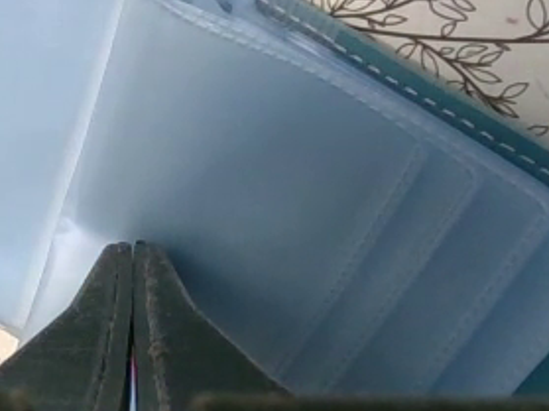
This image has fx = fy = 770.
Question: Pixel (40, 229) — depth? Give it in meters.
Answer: 0.156 m

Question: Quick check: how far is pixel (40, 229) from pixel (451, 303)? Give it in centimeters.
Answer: 8.2 cm

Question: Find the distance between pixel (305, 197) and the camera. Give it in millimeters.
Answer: 127 mm

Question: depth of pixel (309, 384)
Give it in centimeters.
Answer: 14.3 cm

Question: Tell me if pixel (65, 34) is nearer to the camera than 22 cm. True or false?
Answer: true

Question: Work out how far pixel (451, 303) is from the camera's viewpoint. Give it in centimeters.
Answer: 12.4 cm

